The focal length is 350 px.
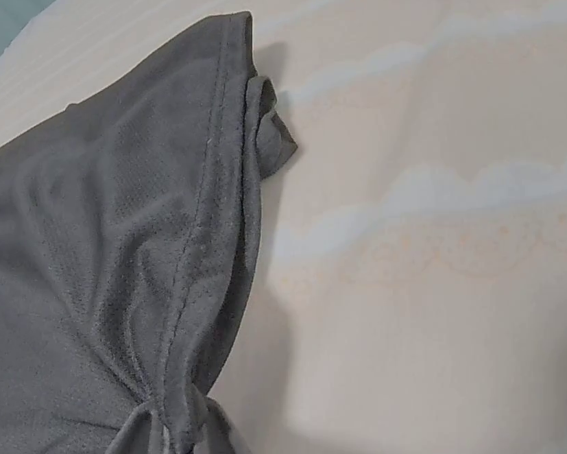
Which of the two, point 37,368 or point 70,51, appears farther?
point 70,51

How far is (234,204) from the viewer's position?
0.117m

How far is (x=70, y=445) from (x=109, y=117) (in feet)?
0.500

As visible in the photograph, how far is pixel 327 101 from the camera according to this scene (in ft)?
0.489

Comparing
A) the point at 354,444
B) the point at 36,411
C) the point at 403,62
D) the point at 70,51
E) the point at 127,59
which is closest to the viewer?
the point at 354,444

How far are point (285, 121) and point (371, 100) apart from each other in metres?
0.036

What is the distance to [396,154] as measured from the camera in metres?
0.122

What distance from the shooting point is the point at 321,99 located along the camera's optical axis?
15.1cm

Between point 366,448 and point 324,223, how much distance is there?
0.066 meters

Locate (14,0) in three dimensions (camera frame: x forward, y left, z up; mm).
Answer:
(1279, 1312, 1218)

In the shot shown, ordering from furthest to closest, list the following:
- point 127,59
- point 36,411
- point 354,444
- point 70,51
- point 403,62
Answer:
point 70,51
point 127,59
point 403,62
point 36,411
point 354,444

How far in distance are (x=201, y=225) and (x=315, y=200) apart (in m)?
0.040

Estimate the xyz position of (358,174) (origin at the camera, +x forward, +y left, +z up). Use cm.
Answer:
(12.3, -2.6, 1.7)

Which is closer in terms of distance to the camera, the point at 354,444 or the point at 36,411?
the point at 354,444

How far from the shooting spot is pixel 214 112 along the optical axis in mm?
135

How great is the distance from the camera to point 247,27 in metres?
0.155

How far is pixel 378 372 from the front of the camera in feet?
0.288

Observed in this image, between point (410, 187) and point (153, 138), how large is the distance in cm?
10.0

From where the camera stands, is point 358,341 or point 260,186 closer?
point 358,341

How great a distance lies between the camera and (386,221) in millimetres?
111

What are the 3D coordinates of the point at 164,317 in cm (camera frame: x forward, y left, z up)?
(10.1, 3.5, -2.7)

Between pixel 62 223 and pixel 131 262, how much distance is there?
0.045m

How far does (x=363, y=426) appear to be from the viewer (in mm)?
82
